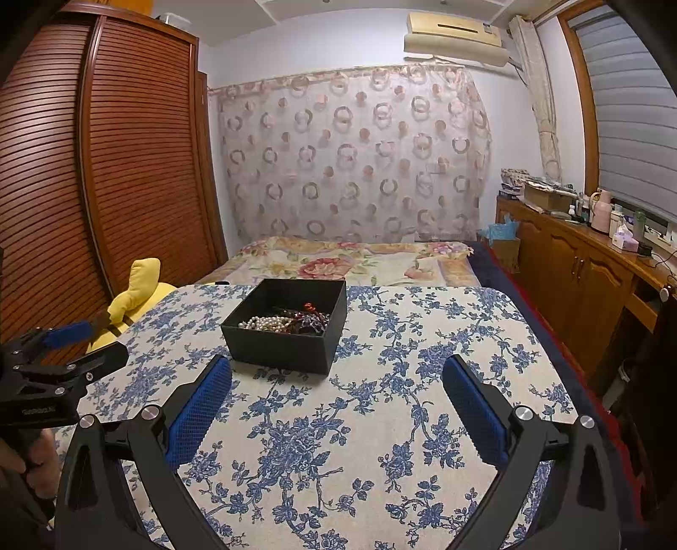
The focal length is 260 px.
Between the spot at pixel (331, 158) and the spot at pixel (241, 394), the one closer to the camera is the spot at pixel (241, 394).
For the spot at pixel (502, 359) versus the spot at pixel (304, 95), closer to the camera is the spot at pixel (502, 359).
The range from the camera to the spot at pixel (370, 264) is 1.3 m.
The spot at pixel (257, 201) is at a depth of 2.2 m.
In camera coordinates, the spot at pixel (290, 316) has a depth of 0.4 m.
The spot at pixel (370, 264) lies at a distance from the spot at pixel (331, 158) of about 1.2 m.
